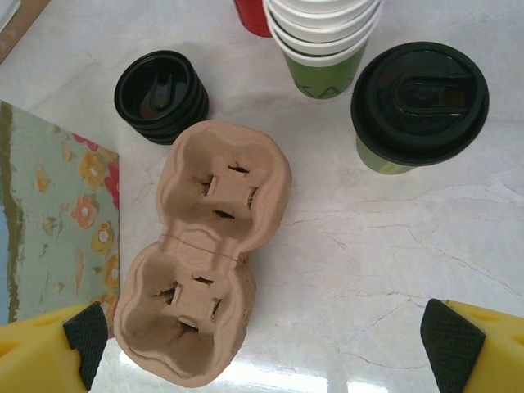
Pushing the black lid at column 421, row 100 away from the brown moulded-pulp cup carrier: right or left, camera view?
right
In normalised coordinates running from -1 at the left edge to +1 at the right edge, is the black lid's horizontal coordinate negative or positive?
positive
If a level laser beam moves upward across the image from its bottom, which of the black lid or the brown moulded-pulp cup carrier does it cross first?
the brown moulded-pulp cup carrier
